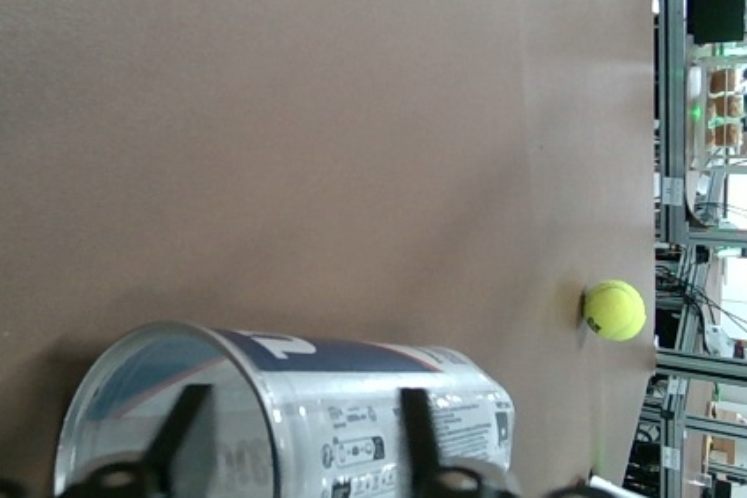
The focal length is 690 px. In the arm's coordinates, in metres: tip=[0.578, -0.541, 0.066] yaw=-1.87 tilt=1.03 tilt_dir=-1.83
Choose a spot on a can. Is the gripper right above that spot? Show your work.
Can: pixel (305, 495)
Going straight down, the gripper lands at: (296, 446)
Offset right in the image ≈ -0.001 m
Offset up in the image ≈ -0.012 m
Image right, in the arm's axes = (cos(yaw), sin(yaw)) = (cos(-1.87), sin(-1.87)) = (-0.295, -0.956)
Image up, in the arm's axes = (-sin(yaw), cos(yaw)) = (0.956, -0.295)
Move = offset right × image right + offset up × image up = -0.001 × (-0.295, -0.956) + (-0.012) × (0.956, -0.295) = (-0.011, 0.004) m
Target = tip + move = (0.578, -0.541) + (-0.011, 0.004) = (0.567, -0.537) m
Length of the move = √((-0.011)² + 0.004²) = 0.012 m
Lined up (within 0.02 m)? 0.012 < 0.02, so yes
